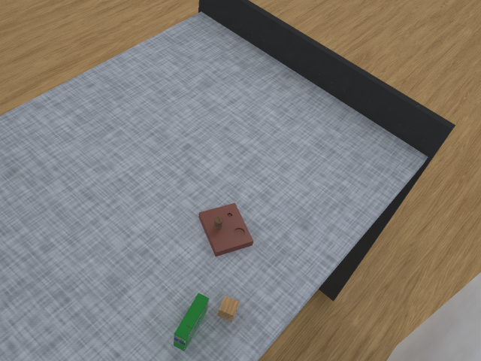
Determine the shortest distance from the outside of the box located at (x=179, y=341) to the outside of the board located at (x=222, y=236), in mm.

112 millimetres

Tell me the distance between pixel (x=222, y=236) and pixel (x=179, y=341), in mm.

236 millimetres

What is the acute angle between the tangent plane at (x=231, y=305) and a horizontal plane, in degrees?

0 deg

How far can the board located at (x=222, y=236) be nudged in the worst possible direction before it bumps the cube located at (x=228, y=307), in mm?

98 millimetres

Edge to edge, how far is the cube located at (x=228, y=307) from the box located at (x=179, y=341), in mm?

21 millimetres

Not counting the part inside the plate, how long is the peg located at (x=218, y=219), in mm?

27 millimetres

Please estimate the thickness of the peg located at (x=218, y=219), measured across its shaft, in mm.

17 millimetres

